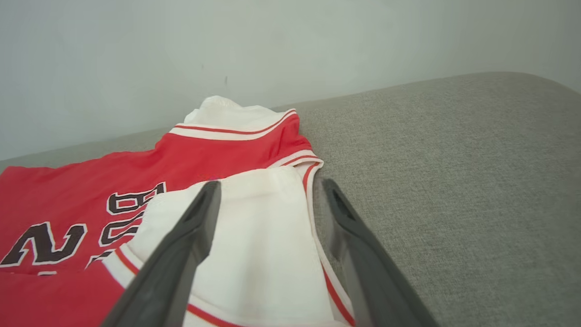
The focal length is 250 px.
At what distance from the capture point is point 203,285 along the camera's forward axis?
14.0cm

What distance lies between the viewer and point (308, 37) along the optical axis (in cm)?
41.4

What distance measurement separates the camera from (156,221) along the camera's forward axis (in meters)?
0.19

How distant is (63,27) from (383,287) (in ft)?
1.93

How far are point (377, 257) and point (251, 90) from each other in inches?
17.39

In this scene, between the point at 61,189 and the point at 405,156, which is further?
the point at 61,189

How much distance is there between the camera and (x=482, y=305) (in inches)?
4.80

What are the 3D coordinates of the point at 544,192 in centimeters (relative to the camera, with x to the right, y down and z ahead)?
(17.1, 2.0, 16.5)

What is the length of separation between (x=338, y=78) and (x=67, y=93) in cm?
52.5

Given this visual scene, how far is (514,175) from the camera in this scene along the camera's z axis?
180 mm

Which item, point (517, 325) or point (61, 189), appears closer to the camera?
point (517, 325)

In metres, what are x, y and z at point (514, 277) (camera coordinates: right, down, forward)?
(0.120, 0.061, 0.129)

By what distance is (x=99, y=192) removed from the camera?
0.24 meters

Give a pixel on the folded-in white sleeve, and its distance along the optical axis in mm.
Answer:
(252, 243), 157 mm

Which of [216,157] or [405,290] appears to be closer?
[405,290]

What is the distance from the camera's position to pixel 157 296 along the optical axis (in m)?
0.06

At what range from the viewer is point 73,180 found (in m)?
0.27

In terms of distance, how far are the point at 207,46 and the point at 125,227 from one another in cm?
33.8
